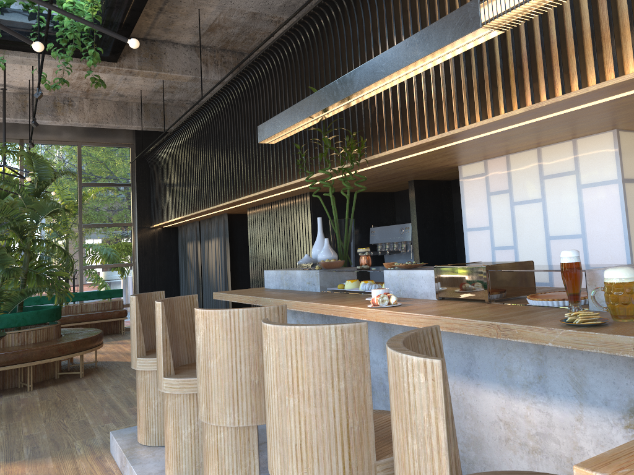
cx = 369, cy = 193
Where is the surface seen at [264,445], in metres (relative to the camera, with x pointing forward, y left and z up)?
(3.44, 0.65, -1.58)

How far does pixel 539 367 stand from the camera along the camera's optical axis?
2250 millimetres

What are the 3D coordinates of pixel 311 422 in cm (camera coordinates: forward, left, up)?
(162, 17, -67)

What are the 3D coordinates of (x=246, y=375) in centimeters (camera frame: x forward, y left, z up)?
(229, 51, -76)

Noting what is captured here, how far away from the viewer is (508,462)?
2.39 m

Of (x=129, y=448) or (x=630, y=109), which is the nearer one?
(x=630, y=109)

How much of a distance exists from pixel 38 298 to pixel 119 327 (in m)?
1.52

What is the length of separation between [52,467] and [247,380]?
2.41 meters

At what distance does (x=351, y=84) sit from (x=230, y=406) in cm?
204

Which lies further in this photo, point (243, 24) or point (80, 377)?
point (243, 24)

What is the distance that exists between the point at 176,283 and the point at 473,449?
9906 mm

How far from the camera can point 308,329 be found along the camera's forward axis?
164cm

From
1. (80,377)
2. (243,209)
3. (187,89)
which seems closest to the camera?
(80,377)

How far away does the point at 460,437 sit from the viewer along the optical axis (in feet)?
8.69

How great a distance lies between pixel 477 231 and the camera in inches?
191

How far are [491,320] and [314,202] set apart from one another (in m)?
4.63

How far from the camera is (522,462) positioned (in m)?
2.32

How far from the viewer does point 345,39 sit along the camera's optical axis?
471cm

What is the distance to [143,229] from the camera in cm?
1116

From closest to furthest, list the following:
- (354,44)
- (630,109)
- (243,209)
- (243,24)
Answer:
(630,109), (354,44), (243,24), (243,209)

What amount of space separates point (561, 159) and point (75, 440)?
4.30 meters

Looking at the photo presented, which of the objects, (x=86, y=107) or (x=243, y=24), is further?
(x=86, y=107)

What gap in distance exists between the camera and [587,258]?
392 centimetres
